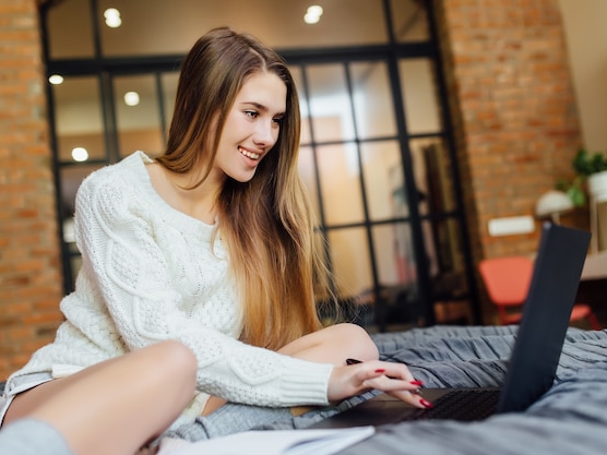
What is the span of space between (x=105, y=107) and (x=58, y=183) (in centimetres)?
59

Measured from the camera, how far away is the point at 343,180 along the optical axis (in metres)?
4.48

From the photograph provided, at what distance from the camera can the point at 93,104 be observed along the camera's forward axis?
13.8 feet

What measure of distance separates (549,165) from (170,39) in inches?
109

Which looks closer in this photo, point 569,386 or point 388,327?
point 569,386

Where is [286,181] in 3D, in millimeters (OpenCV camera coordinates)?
(-43, -117, 1634)

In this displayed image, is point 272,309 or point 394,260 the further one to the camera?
point 394,260

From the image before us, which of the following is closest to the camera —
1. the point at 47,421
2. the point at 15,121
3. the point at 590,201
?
the point at 47,421

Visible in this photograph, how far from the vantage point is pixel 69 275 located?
4029mm

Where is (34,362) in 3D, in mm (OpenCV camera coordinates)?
(-518, 261, 1219)

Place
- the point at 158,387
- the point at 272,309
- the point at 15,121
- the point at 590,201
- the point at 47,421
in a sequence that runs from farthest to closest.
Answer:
the point at 590,201 → the point at 15,121 → the point at 272,309 → the point at 158,387 → the point at 47,421

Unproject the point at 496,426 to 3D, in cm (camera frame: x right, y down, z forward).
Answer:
(21, 22, 70)

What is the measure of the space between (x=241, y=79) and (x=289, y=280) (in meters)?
0.51

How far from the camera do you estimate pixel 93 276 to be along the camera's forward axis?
4.23 feet

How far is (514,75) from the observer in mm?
4547

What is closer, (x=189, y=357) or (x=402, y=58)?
(x=189, y=357)

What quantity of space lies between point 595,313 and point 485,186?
3.80 ft

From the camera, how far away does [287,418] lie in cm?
107

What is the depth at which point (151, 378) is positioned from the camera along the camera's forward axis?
0.86 metres

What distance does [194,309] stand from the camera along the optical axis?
54.9 inches

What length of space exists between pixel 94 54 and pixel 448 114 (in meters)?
2.50

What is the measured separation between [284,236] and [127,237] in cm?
50

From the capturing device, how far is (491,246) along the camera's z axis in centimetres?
433
